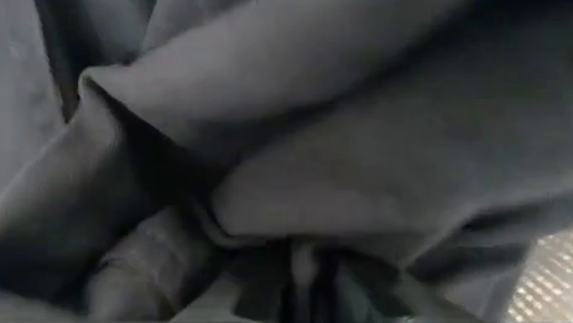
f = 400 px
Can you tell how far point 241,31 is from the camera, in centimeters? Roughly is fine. Around 8 cm
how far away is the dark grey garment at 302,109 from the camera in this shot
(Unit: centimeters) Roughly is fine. Around 8 cm
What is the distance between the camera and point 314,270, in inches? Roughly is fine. Around 3 in
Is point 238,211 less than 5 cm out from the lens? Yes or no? No
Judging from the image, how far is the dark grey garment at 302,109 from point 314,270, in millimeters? Around 35 mm
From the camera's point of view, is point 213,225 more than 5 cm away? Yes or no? Yes
